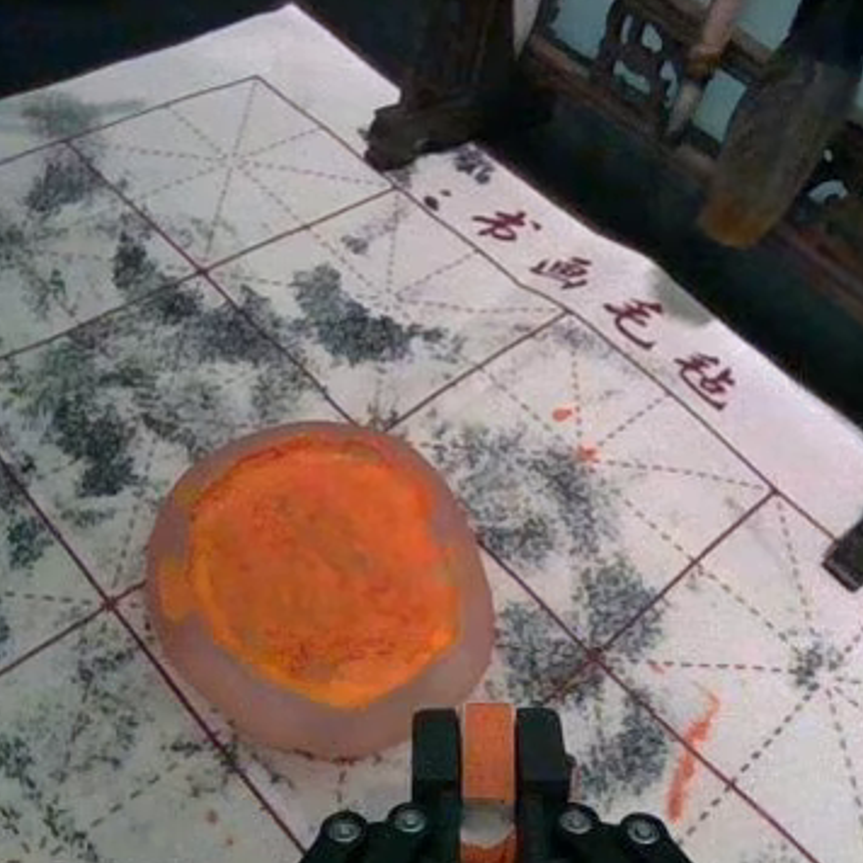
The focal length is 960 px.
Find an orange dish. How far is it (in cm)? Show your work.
Pixel: (318, 590)
Edge pixels: (164, 647), (472, 535)
Apparent size = √((472 − 164)² + (647 − 535)²) = 328 px
Actual size ≈ 9.0 cm
Distance from the camera = focal length × actual size ÷ apparent size = 960 × 9.0 ÷ 328 = 26.3 cm
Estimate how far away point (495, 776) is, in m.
0.15
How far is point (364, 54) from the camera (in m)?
0.47
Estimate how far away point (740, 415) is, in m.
0.35
